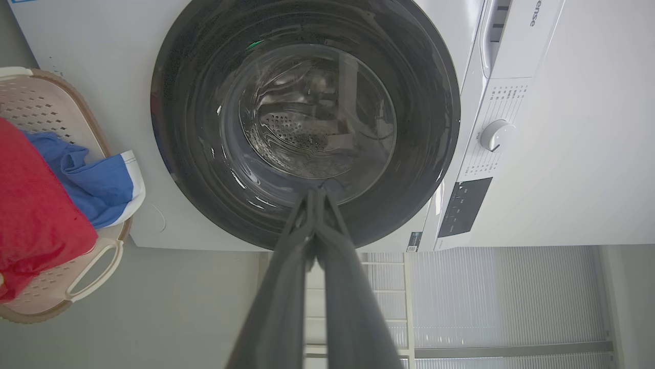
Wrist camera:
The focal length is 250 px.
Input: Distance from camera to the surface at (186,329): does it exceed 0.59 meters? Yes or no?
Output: yes
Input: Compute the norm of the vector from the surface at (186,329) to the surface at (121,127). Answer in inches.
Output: 31.0 inches
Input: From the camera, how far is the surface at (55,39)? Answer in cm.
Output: 37.2 centimeters
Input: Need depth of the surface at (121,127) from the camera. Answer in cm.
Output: 44.9 centimeters
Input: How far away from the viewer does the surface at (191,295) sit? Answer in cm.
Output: 92.9 centimeters
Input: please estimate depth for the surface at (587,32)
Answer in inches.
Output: 14.7 inches
